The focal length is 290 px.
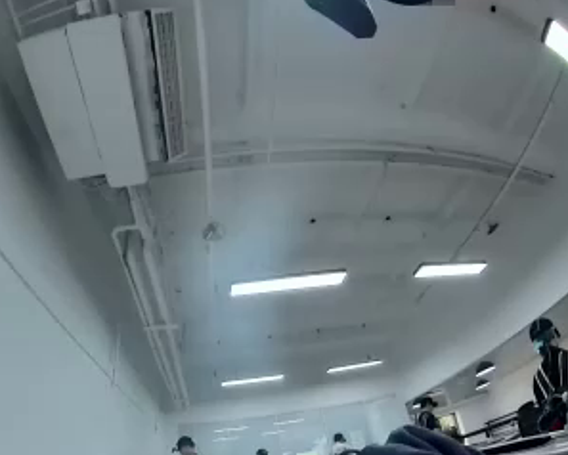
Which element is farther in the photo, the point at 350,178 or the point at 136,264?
the point at 350,178

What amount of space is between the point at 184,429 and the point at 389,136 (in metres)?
5.904

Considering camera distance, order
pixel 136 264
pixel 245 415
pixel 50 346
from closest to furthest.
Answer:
pixel 50 346 < pixel 136 264 < pixel 245 415

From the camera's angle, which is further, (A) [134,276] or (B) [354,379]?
(B) [354,379]

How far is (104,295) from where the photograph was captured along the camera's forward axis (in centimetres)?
240.2

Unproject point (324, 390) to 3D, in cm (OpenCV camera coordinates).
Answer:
(104.9, 335.4, 567.2)

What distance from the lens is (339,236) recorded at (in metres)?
4.026

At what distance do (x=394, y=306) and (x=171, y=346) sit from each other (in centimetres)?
467.8

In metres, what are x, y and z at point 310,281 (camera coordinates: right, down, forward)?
(0.283, 0.537, 3.000)

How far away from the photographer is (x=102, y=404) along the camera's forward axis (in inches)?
67.71

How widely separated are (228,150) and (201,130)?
0.257 metres

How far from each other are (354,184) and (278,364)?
4.214 m

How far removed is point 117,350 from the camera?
2.421 meters

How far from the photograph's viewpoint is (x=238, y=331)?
5.161 meters

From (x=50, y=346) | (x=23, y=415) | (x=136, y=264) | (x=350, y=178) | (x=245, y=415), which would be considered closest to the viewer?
(x=23, y=415)

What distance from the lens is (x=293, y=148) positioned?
2.541 metres

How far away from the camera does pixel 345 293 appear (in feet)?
16.887

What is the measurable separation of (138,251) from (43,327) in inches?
38.97

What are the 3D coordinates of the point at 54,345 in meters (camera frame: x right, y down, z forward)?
(-1.329, 0.632, 1.224)

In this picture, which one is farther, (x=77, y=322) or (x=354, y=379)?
(x=354, y=379)

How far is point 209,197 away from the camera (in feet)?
7.067

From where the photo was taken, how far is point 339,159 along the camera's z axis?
2.877 metres

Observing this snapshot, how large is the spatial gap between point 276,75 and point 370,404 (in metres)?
6.237
